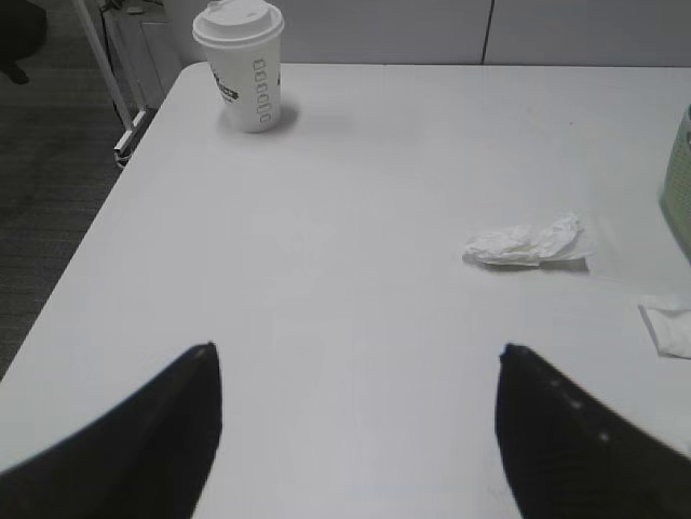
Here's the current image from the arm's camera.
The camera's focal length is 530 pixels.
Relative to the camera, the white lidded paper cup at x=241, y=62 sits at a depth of 51.3 cm.
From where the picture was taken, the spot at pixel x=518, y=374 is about 10.4 cm away.
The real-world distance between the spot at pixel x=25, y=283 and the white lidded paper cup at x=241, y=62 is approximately 109.5 cm.
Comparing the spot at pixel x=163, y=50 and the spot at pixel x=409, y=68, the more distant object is the spot at pixel x=163, y=50.
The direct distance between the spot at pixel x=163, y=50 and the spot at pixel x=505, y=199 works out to 129.1 cm.
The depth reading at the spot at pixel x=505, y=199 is 50.9 cm.
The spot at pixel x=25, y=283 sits 131.6 cm from the camera.
